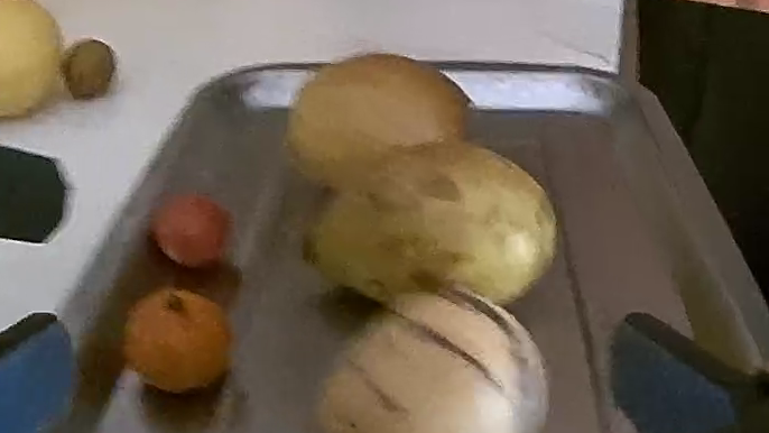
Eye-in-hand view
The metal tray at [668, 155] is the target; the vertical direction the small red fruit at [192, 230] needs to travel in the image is up.
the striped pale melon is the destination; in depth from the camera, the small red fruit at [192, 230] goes closer
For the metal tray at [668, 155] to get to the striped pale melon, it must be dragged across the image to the left.
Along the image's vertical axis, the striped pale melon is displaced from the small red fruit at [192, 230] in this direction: down.
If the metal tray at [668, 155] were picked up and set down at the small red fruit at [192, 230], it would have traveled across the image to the left.
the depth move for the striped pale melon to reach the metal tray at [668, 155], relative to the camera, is farther
